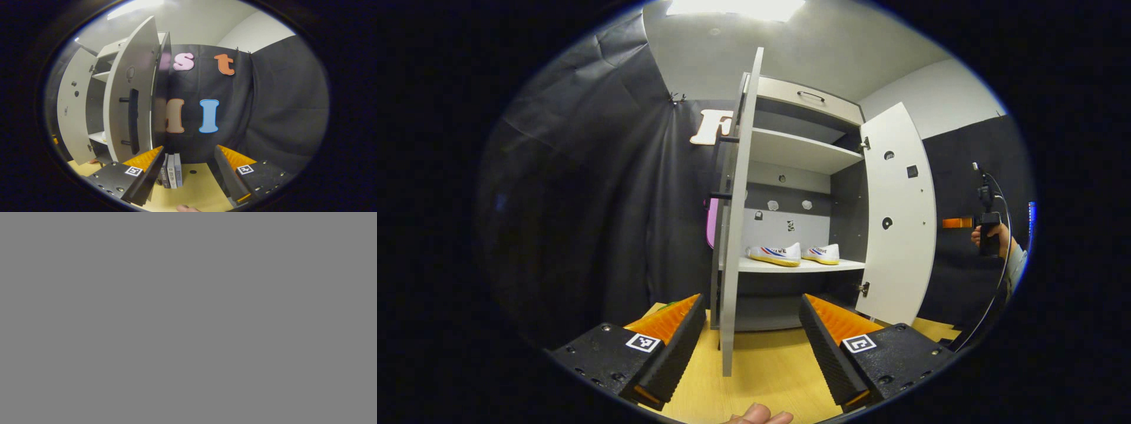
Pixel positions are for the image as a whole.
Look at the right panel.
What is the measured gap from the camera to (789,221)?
0.779m

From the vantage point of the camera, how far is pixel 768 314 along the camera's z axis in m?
0.531

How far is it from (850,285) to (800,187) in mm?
508

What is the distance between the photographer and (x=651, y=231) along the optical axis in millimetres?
859

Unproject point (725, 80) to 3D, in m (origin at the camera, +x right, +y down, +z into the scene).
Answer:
(-0.210, -1.104, 1.029)

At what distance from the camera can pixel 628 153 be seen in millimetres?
641

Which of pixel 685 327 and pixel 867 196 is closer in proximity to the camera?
pixel 685 327

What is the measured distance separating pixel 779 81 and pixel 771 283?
3.050 ft

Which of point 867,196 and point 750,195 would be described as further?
point 750,195

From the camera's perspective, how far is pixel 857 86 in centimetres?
126.9

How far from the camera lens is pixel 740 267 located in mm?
464

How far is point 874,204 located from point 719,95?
1184 mm

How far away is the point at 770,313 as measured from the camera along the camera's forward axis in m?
0.545

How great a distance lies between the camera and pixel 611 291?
1.846 feet

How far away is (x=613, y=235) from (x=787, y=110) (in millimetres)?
893

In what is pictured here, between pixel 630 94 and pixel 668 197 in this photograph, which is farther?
pixel 668 197

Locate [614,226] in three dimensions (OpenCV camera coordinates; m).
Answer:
(-0.582, 0.062, 0.631)
